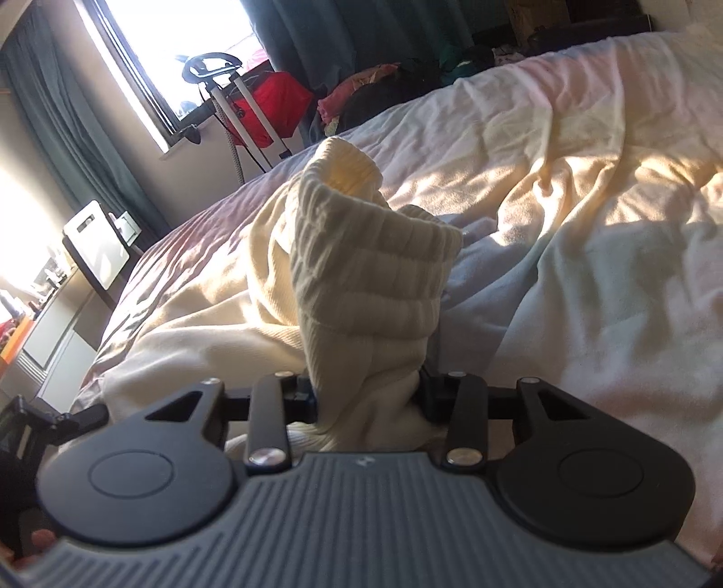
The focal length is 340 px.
Question: Quick check: how far is the red bag @ <266, 108> from the point at <509, 151>?
[A] 1.1 m
[B] 1.6 m
[C] 0.8 m
[D] 0.6 m
Answer: [A] 1.1 m

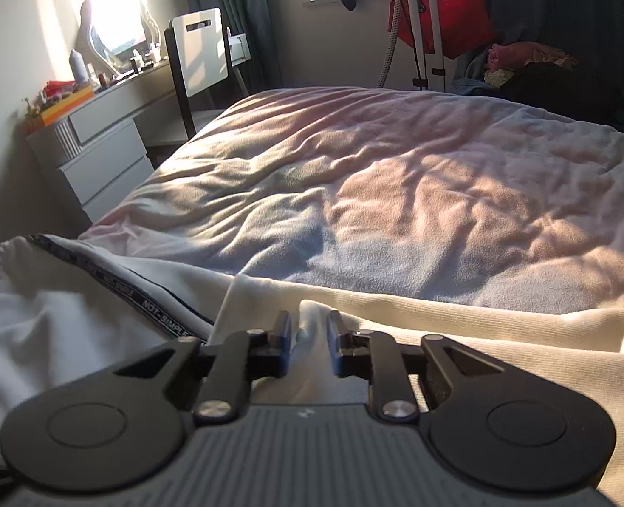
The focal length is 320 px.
Question: Quick check: how far is the white-backed chair @ <201, 51> from the bed @ <387, 183>?
[A] 1.2 m
[B] 4.3 m
[C] 2.3 m
[D] 0.6 m
Answer: [A] 1.2 m

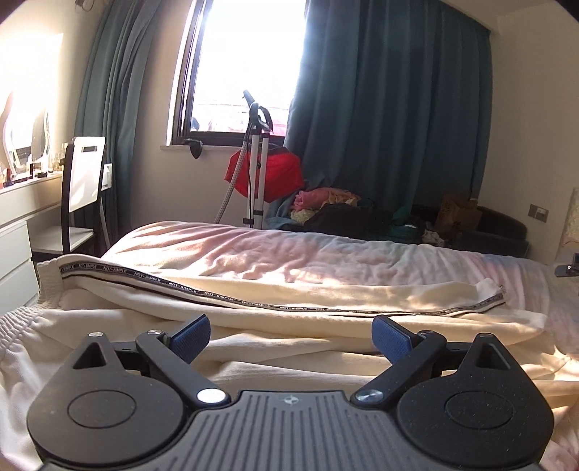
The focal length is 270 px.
Question: Quick check: how far is the white chair @ <85, 174> from the point at <407, 136>?
[A] 3.3 m
[B] 2.0 m
[C] 1.2 m
Answer: [B] 2.0 m

